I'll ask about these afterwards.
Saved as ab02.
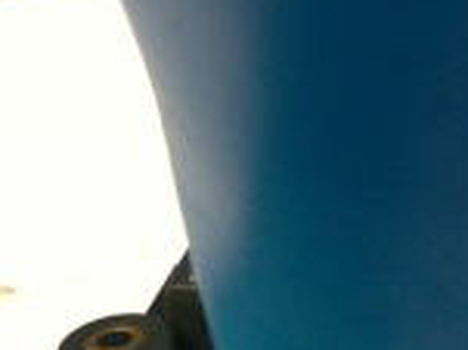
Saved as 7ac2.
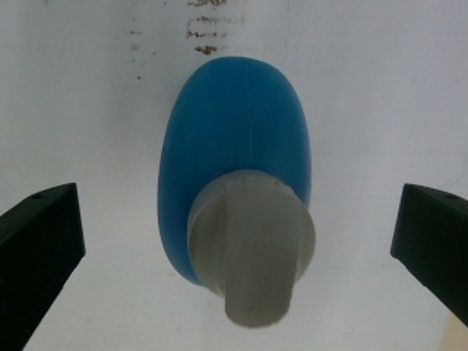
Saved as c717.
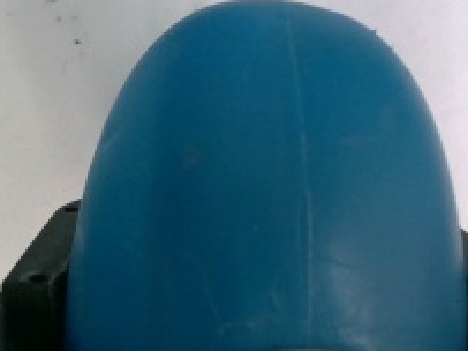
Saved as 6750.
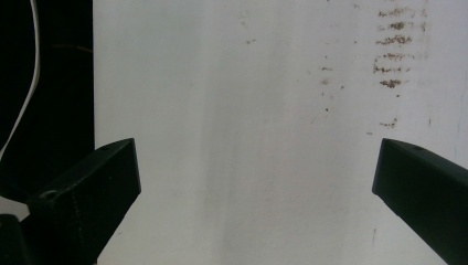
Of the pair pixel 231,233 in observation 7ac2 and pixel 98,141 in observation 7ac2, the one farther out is pixel 98,141 in observation 7ac2.
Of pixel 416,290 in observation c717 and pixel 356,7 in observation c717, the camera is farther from pixel 356,7 in observation c717.
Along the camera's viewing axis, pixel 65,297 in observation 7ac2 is 27 cm out.
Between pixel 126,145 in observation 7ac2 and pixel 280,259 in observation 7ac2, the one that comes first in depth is pixel 280,259 in observation 7ac2.
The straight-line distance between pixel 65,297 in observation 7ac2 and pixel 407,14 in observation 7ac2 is 37 cm.
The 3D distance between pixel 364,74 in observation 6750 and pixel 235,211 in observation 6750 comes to 15 cm.
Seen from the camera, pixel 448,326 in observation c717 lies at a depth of 8 cm.
